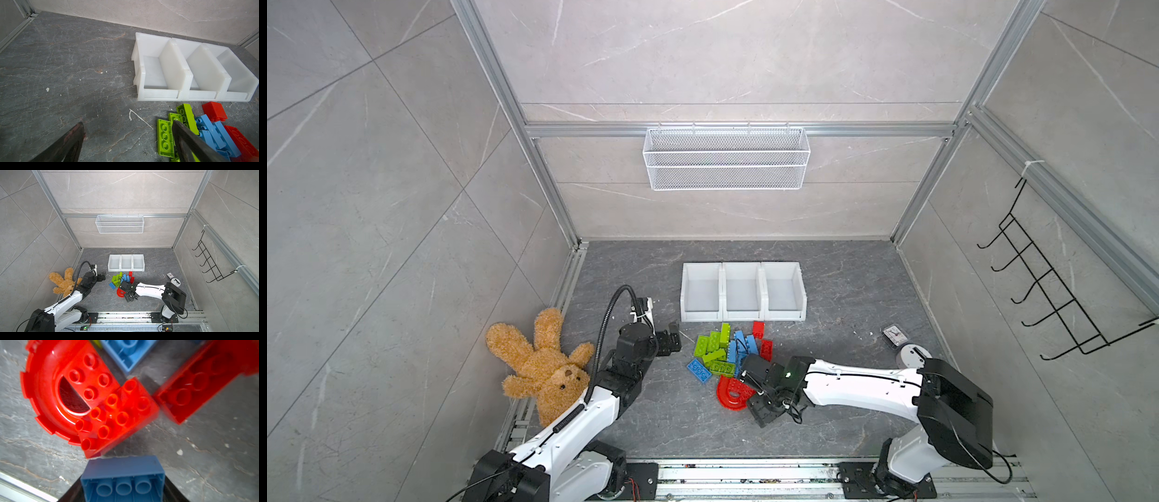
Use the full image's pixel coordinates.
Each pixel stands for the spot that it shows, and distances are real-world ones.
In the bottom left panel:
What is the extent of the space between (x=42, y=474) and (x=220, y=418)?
0.749 feet

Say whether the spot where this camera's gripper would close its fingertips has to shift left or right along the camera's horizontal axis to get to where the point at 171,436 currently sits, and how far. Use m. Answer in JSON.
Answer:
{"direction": "right", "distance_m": 0.056}

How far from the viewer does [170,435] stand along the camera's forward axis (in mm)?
105

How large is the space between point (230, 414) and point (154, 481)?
0.108 meters

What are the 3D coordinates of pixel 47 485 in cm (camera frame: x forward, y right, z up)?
(12.6, -10.8, -8.4)

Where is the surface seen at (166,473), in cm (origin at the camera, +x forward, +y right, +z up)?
(11.9, 5.5, -6.4)

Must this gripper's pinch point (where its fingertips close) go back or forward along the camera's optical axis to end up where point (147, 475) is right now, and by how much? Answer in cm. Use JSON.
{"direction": "back", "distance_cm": 2.5}

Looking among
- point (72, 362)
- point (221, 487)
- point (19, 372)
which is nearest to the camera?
point (72, 362)

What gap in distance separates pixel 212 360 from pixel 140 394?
0.204ft

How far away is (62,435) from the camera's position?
90 millimetres

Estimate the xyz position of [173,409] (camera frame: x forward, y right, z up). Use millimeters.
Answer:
(82, 45, 10)

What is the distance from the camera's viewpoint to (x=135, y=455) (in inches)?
4.43

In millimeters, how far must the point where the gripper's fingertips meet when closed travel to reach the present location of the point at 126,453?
22

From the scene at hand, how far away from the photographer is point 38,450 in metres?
0.112

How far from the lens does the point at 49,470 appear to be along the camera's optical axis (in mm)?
120

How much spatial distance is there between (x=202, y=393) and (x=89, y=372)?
9.5 cm

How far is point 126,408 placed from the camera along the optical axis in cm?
6.5

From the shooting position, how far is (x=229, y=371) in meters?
0.072

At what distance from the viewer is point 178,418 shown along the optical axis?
0.079m

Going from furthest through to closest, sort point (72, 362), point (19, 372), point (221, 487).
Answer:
point (221, 487) > point (19, 372) > point (72, 362)

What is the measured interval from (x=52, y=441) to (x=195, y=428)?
16.8 cm

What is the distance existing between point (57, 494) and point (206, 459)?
20.8 centimetres

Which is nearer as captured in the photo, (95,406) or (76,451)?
(95,406)

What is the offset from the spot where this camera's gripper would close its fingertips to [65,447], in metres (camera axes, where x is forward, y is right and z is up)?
(0.016, -0.071, 0.021)

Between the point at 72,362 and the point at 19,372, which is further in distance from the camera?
the point at 19,372

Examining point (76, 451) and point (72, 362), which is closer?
point (72, 362)

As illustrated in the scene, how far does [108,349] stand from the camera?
0.217 ft
